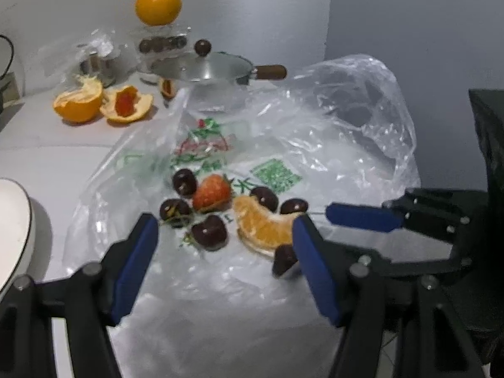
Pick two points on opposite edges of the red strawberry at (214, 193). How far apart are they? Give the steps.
Physical span ≈ 3.2 cm
Opposite edges: (194, 193), (230, 193)
Apparent span = 230 - 194 = 36 px
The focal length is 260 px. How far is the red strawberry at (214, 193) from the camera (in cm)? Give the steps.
Distance from the camera = focal length · physical span / apparent span = 260 · 3.2 / 36 = 23.1 cm
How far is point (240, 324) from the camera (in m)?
0.146
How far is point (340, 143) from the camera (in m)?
0.287
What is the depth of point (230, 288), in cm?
17.5
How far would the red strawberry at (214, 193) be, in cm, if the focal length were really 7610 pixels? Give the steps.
Distance from the camera = focal length · physical span / apparent span = 7610 · 3.2 / 36 = 676.4 cm
